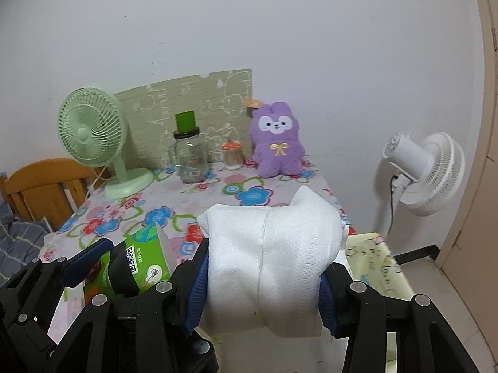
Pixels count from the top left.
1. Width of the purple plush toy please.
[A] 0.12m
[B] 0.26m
[A] 0.12m
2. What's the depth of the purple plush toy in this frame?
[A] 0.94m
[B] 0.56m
[B] 0.56m
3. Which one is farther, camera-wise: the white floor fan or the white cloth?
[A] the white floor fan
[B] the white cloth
[A] the white floor fan
